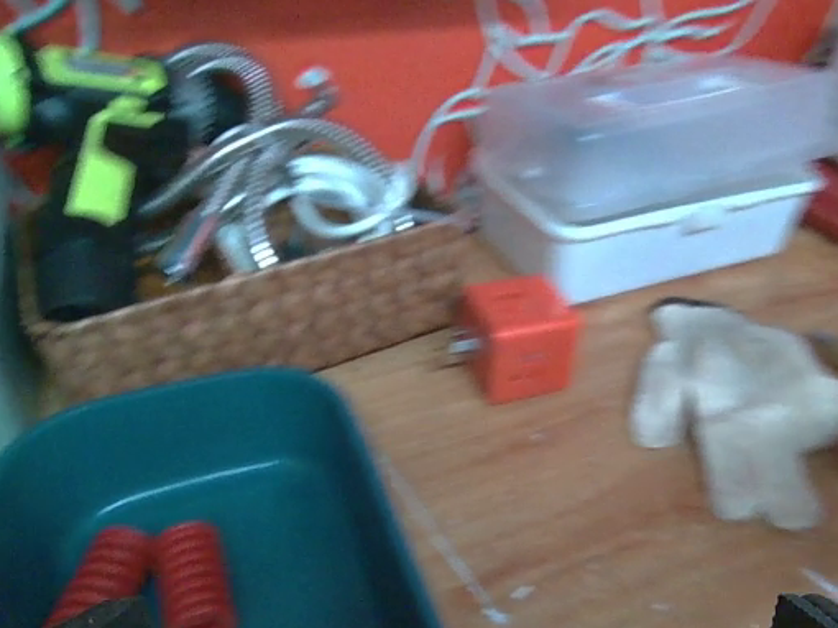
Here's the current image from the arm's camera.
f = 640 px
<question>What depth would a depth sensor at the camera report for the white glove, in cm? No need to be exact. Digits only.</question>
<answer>42</answer>
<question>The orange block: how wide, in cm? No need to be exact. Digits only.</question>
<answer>7</answer>
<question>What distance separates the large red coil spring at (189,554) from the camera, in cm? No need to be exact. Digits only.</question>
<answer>29</answer>
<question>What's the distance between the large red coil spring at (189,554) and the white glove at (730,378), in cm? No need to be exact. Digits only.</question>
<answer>34</answer>
